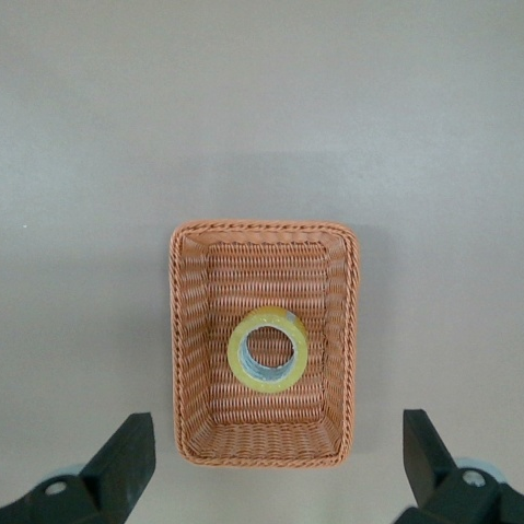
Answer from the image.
[INFO] the tape aperture needed (m): 0.107
[INFO] the basket end-to-end length (m): 0.336
[INFO] the basket depth (from camera) (m): 0.600
[INFO] 3D dist the tape near <268, 380> to the basket near <232, 267> (m): 0.165
[INFO] breadth of the basket (m): 0.239
